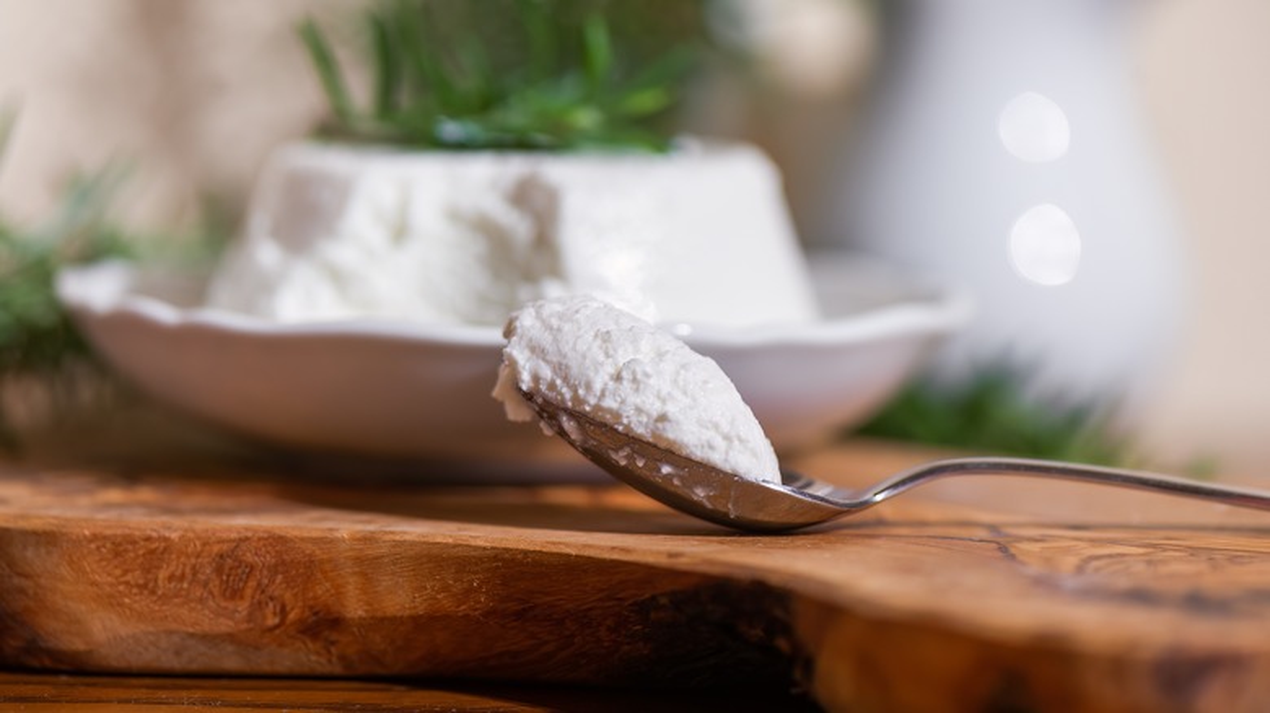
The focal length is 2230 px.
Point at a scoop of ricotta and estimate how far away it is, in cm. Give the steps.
Location: (630, 383)
Edge pixels: (507, 324), (774, 454)
Apparent span = sqrt((774 - 507)**2 + (454 - 324)**2) = 297 px
Physical span ~ 4.9 cm
Distance from the camera = focal length * physical span / apparent span = 2230 * 4.9 / 297 = 36.8 cm
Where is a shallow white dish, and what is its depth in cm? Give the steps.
Location: (461, 367)
Edge pixels: (116, 367), (963, 321)
Apparent span = sqrt((963 - 116)**2 + (367 - 321)**2) = 848 px
Physical span ~ 16.2 cm
Distance from the camera = focal length * physical span / apparent span = 2230 * 16.2 / 848 = 42.6 cm
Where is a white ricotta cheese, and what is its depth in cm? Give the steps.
Location: (516, 236)
Edge pixels: (243, 236), (795, 241)
Apparent span = sqrt((795 - 243)**2 + (241 - 236)**2) = 552 px
Physical span ~ 11.0 cm
Distance from the camera = focal length * physical span / apparent span = 2230 * 11.0 / 552 = 44.4 cm
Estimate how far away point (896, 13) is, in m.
0.58
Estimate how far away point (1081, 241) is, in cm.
56.8
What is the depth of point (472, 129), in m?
0.46
